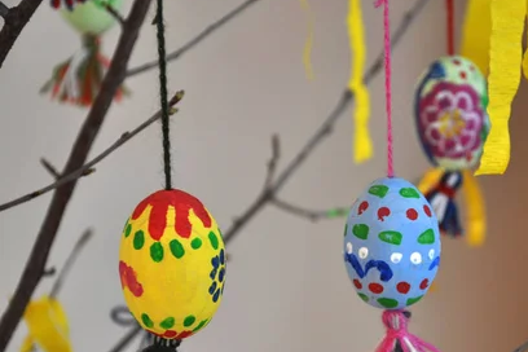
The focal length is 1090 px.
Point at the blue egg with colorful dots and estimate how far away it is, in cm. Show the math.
Location: (391, 245)
Opposite edges: (391, 177), (391, 308)
Size in pixels = 308 - 177 = 131 px
True size ~ 5.4 cm
Depth = focal length * true size / size in pixels = 1090 * 5.4 / 131 = 44.9 cm
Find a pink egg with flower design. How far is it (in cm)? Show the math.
Location: (452, 113)
Opposite edges: (451, 56), (454, 170)
Size in pixels = sqrt((454 - 451)**2 + (170 - 56)**2) = 114 px
True size ~ 5.9 cm
Depth = focal length * true size / size in pixels = 1090 * 5.9 / 114 = 56.4 cm
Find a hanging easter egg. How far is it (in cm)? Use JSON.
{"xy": [167, 303], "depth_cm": 42.1}
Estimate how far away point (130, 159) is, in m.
0.700
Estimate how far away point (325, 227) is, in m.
0.724
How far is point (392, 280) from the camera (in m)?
0.453
